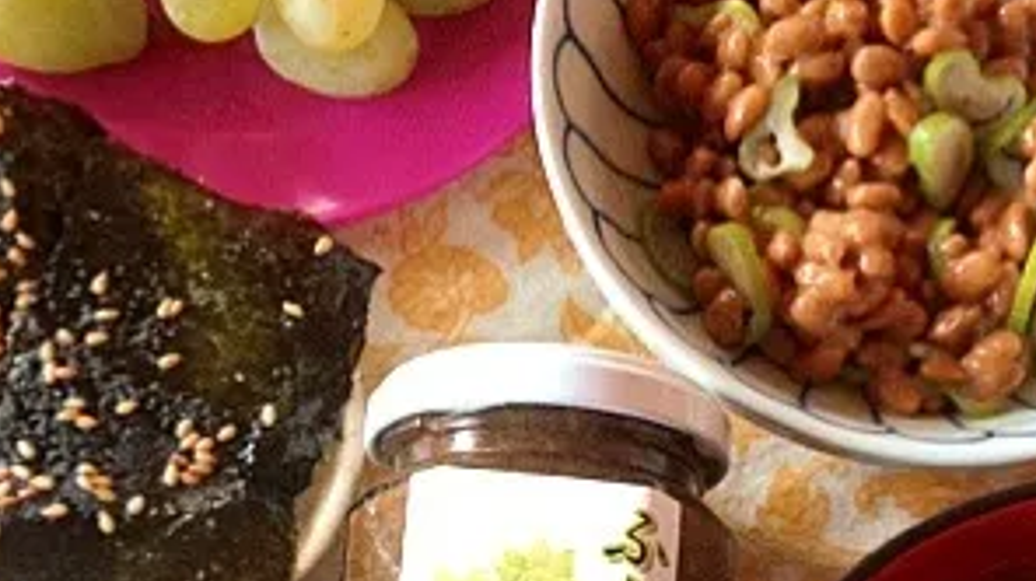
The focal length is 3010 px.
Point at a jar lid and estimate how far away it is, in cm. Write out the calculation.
Location: (547, 390)
Opposite edges: (386, 379), (722, 411)
Apparent size = √((722 - 386)² + (411 - 379)²) = 338 px
Real size ≈ 4.6 cm
Distance = focal length × real size / apparent size = 3010 × 4.6 / 338 = 41.0 cm
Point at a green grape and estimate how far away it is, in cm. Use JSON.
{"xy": [40, 15], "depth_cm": 44.9}
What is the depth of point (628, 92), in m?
0.445
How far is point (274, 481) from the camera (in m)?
0.446
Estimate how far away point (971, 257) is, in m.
0.429
